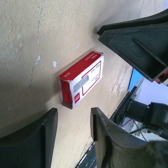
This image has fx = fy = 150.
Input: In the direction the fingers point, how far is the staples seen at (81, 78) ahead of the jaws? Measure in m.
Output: The staples seen at (81, 78) is 0.031 metres ahead.
